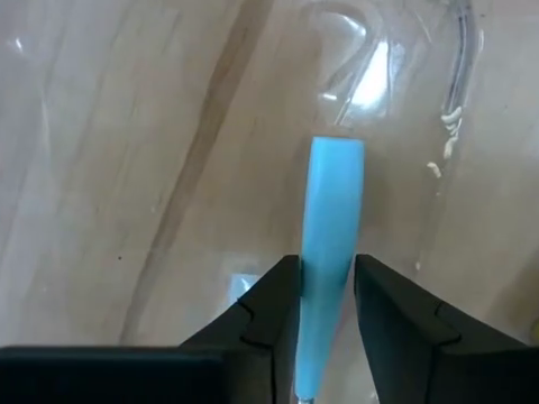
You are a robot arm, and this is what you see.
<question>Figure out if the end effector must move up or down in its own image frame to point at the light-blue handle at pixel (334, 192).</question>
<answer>Up</answer>
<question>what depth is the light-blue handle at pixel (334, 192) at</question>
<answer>~9.6 cm</answer>
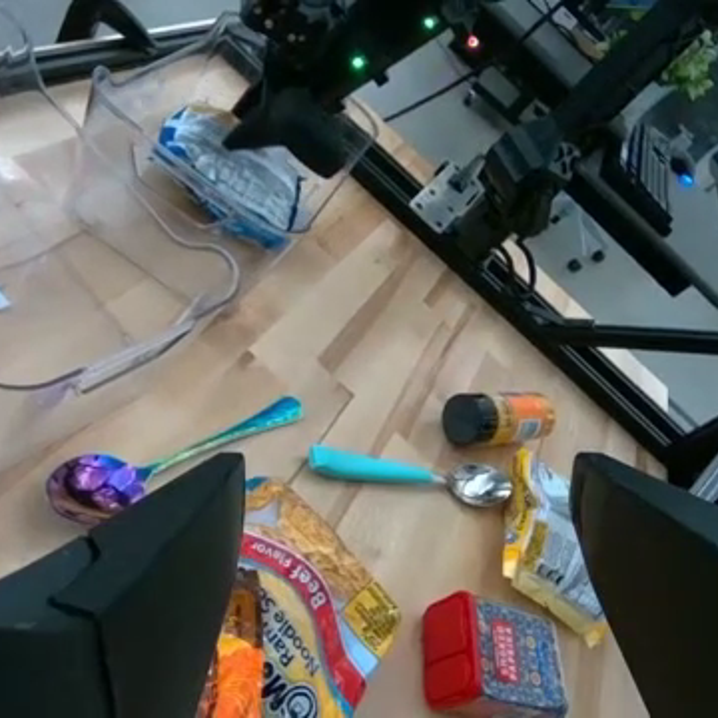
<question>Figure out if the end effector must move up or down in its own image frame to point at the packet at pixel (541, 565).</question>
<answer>Down</answer>
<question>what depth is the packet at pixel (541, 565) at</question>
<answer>~48.8 cm</answer>
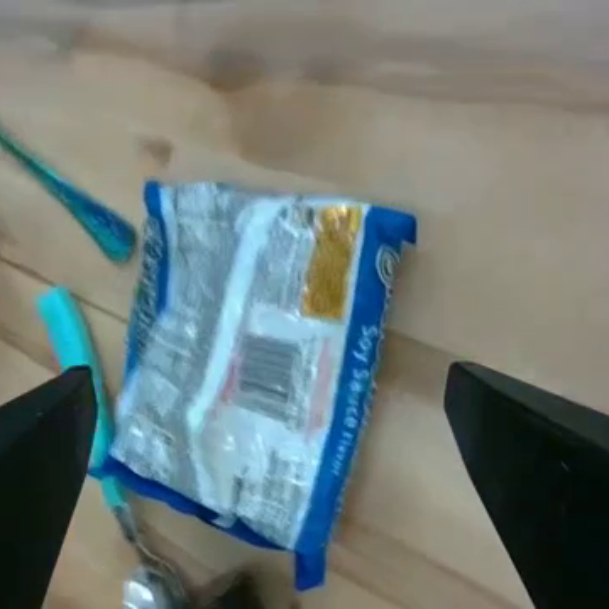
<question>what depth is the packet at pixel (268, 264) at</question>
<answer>~18.9 cm</answer>
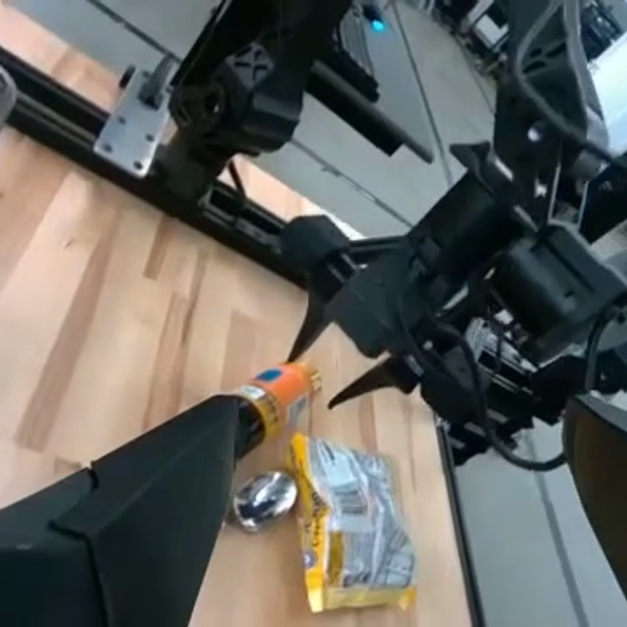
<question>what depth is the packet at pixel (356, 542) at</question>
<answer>~41.1 cm</answer>
